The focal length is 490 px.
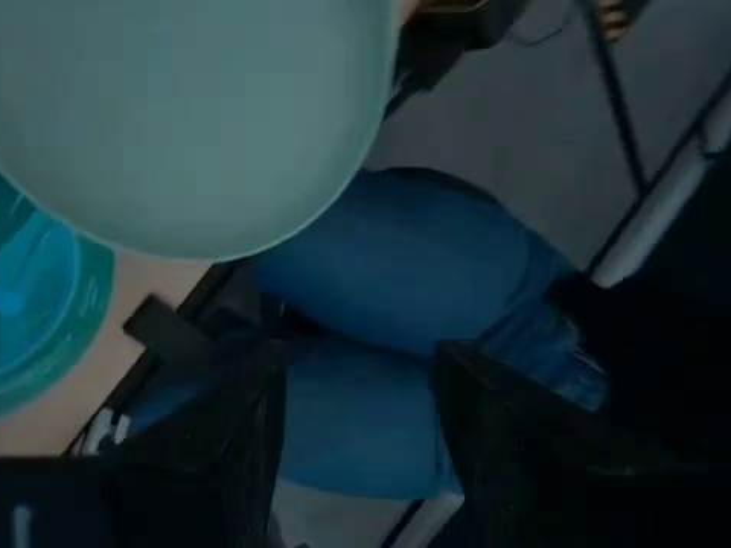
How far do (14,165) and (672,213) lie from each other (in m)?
2.601

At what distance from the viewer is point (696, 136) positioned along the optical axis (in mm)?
2467

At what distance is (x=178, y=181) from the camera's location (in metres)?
0.256

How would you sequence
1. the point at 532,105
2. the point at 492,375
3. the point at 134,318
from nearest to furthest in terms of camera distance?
1. the point at 492,375
2. the point at 134,318
3. the point at 532,105

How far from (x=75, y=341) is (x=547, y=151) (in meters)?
1.881

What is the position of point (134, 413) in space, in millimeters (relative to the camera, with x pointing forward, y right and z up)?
(281, -138, -83)

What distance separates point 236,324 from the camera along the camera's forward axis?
0.300 meters

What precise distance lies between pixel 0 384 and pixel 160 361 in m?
0.082

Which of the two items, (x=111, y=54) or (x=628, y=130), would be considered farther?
(x=628, y=130)

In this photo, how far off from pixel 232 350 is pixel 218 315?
1.17 inches

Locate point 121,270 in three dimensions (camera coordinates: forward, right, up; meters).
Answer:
(0.254, -0.132, 0.002)

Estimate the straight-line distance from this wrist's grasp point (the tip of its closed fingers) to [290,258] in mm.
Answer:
187

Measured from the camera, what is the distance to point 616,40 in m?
1.908

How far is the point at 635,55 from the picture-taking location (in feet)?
6.605

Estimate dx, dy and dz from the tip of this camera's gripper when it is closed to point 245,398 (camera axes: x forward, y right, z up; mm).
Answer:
(-36, -18, 1)

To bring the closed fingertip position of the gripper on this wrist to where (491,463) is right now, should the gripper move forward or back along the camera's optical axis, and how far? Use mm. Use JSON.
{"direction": "back", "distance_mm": 30}

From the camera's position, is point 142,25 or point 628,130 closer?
point 142,25

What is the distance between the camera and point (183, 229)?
0.858 feet

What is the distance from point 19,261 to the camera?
222mm

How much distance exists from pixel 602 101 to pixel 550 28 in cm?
45.2

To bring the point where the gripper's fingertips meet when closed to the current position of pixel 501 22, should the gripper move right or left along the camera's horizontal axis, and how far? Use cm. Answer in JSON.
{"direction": "right", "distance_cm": 7.6}

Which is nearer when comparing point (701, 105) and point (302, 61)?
point (302, 61)

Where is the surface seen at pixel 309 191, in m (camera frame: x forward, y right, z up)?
(0.293, -0.034, 0.049)

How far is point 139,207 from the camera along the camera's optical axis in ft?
0.806

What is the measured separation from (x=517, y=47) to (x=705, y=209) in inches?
50.03

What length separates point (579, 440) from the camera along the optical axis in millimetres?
65

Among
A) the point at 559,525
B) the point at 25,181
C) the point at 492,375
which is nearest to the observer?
the point at 559,525
